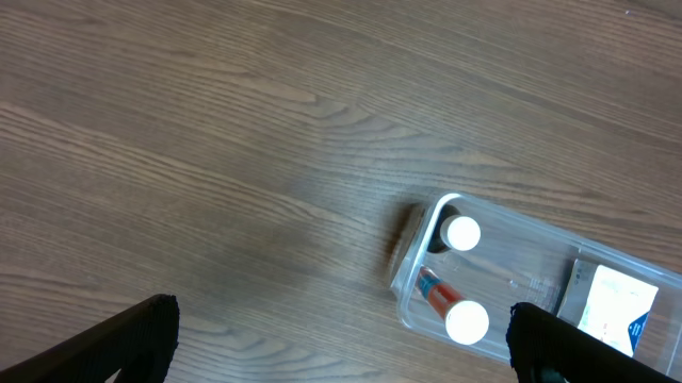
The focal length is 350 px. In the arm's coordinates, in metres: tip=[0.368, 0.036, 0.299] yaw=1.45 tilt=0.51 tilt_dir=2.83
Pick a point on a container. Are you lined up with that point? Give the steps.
Container: at (515, 269)
Spot straight below the gripper: (313, 231)
Offset right in the image ≈ 0.246 m
Offset up in the image ≈ -0.047 m
Image right, in the arm's axes = (cos(yaw), sin(yaw)) = (cos(1.45), sin(1.45)) = (0.121, 0.993)
Image up, in the arm's axes = (-sin(yaw), cos(yaw)) = (-0.993, 0.121)
Move = offset right × image right + offset up × image up = 0.246 × (0.121, 0.993) + (-0.047) × (-0.993, 0.121) = (0.076, 0.239) m
New position = tip + move = (0.368, 0.036) + (0.076, 0.239) = (0.444, 0.275) m
Length of the move = √(0.076² + 0.239²) = 0.251 m
Lined up (within 0.02 m)? 0.251 ≥ 0.02, so no
